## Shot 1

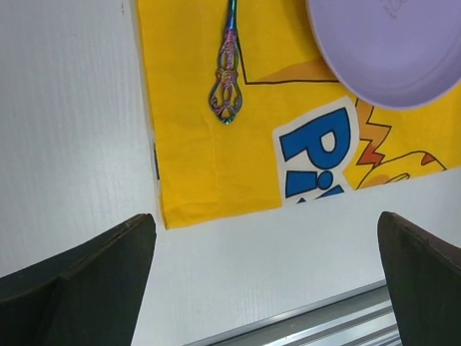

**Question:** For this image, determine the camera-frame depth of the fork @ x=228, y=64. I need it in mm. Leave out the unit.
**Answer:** 280

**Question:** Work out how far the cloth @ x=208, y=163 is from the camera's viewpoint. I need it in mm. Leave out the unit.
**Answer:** 298

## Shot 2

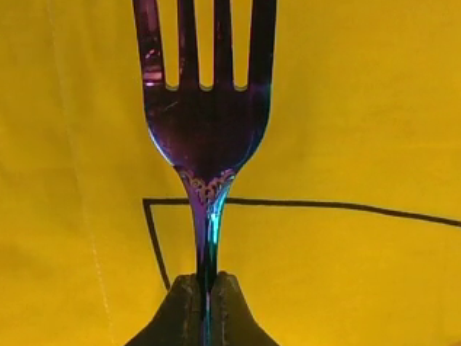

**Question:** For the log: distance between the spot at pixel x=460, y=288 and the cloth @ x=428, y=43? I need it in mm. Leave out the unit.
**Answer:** 87

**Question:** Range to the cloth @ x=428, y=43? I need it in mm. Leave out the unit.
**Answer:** 155

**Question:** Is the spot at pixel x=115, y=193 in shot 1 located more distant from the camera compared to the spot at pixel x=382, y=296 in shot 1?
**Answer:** no

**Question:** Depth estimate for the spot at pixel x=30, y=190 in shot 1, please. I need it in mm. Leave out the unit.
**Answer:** 263

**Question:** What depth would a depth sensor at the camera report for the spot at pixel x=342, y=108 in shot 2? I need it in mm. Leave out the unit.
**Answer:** 159

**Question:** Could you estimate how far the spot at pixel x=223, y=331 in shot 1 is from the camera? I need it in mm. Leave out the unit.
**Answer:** 357

